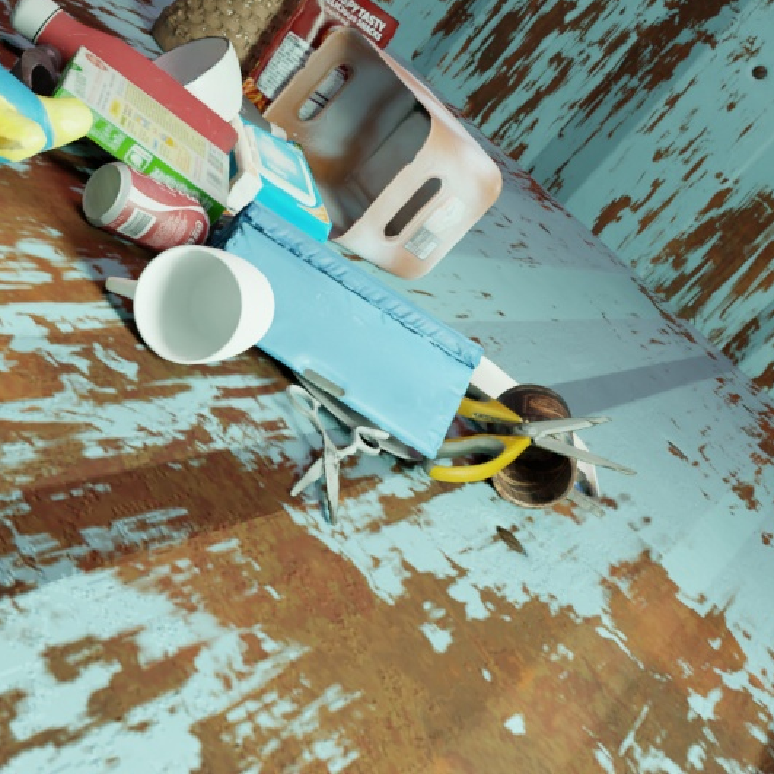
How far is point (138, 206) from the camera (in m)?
1.026
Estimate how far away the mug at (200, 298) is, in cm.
95.2
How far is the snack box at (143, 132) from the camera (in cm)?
113.9
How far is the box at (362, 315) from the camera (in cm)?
107.2
